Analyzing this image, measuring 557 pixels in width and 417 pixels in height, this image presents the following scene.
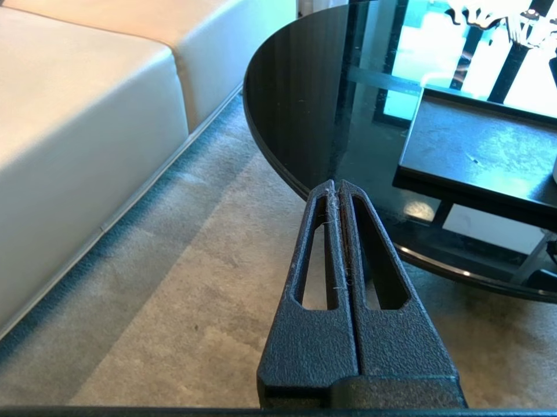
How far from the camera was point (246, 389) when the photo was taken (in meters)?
0.759

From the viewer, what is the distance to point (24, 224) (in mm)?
669

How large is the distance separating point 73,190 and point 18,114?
0.155m

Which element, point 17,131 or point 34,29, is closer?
point 17,131

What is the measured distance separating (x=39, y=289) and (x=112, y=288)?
19.3cm

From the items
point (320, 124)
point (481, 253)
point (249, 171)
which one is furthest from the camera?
point (249, 171)

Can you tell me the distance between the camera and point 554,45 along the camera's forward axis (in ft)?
2.803

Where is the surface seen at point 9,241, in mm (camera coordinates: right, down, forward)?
(-443, 55, 653)

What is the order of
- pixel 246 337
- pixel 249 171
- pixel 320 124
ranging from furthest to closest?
pixel 249 171 → pixel 246 337 → pixel 320 124

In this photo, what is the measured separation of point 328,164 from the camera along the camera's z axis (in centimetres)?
56.2

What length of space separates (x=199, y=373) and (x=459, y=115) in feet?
2.309

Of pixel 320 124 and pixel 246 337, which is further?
pixel 246 337

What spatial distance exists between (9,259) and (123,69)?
427 millimetres

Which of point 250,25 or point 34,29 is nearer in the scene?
point 34,29

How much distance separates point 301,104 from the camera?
67.4 cm

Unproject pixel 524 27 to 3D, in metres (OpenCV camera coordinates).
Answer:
(0.626, -0.464, 0.930)

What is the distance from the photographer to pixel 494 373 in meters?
0.761

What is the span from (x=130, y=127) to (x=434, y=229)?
67.8cm

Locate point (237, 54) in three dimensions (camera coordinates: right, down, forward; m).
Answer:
(-0.127, -0.485, 1.211)

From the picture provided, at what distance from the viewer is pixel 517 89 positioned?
72.5 cm

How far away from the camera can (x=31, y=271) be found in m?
0.721

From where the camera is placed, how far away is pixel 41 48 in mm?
862

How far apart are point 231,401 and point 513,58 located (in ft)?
3.120
